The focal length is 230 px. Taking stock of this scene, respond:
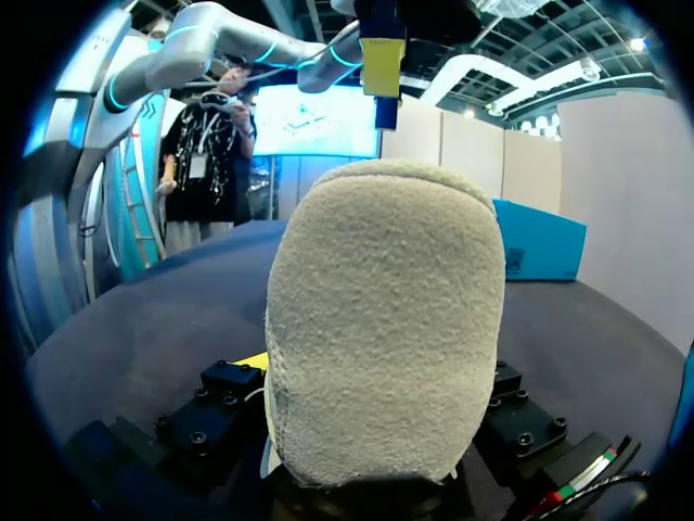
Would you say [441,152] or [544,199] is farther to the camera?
[441,152]

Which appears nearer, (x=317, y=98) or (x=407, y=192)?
(x=407, y=192)

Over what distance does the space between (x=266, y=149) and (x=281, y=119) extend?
0.27 metres

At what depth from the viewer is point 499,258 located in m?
0.05

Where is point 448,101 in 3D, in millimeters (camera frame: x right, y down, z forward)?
(2050, -3931, 4103)

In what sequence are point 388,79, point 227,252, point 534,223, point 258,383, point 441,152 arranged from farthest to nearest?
point 441,152 → point 227,252 → point 534,223 → point 388,79 → point 258,383

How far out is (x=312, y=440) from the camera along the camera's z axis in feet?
0.14

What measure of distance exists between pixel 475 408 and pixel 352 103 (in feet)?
6.46

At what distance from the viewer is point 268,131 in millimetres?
1494

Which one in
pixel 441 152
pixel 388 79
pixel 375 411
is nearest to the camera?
pixel 375 411

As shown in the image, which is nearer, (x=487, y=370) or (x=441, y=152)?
(x=487, y=370)

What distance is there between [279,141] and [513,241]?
1.79 meters

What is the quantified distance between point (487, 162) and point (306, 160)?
6.078 ft

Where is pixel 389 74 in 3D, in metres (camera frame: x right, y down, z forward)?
(0.016, -0.108, 0.094)

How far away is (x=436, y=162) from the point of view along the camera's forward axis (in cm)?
196.1

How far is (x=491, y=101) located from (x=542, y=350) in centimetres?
607.2

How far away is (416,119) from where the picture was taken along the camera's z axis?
5.677ft

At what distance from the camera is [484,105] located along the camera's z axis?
158.30 inches

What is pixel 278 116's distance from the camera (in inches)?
57.38

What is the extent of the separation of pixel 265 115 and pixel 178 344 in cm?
193.9

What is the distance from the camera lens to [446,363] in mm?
46

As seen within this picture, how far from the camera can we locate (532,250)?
1.122 ft

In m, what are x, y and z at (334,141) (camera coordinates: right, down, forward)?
(-0.216, -0.977, 1.586)
